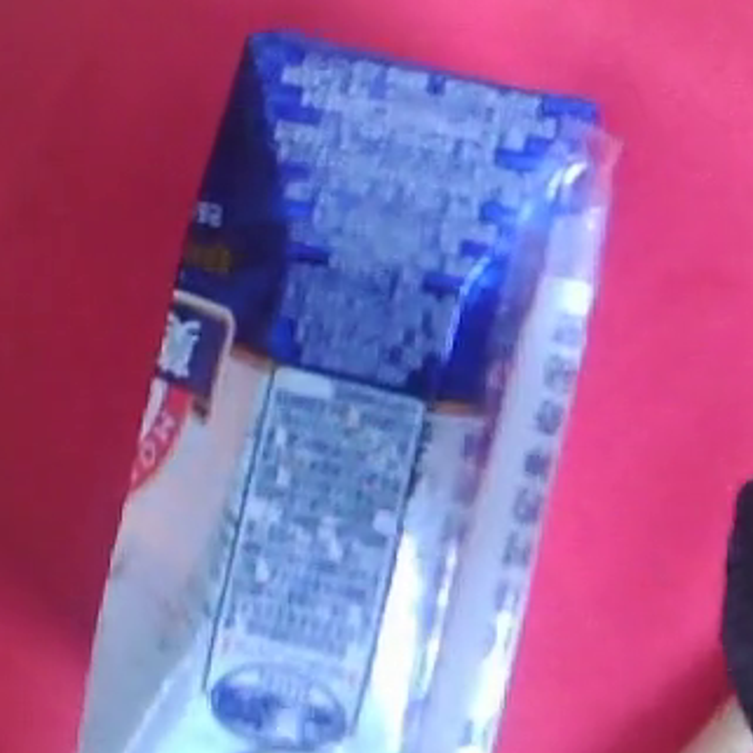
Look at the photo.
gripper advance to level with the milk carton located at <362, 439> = 15 millimetres
